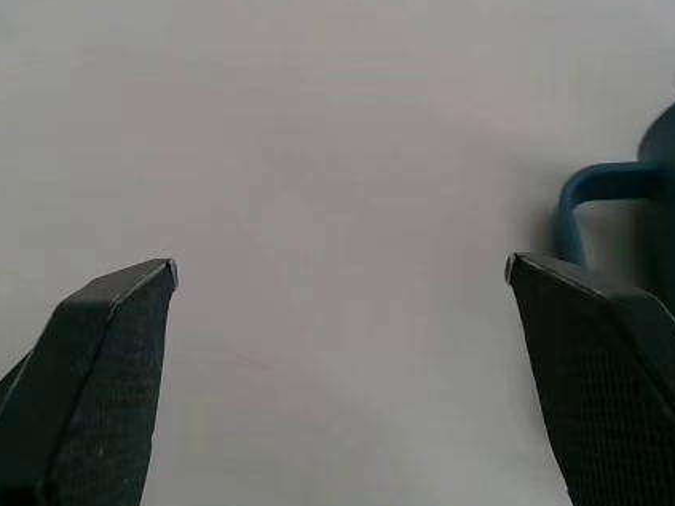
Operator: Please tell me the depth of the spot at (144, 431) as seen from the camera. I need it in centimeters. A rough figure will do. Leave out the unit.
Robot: 8
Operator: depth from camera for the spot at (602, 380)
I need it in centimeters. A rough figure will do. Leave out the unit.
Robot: 7
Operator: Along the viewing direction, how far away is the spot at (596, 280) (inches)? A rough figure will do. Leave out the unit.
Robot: 3
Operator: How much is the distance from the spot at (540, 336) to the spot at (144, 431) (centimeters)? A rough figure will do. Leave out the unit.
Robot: 6
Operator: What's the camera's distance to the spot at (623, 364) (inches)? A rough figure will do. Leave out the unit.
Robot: 3
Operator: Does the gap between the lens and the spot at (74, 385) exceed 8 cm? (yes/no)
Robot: no
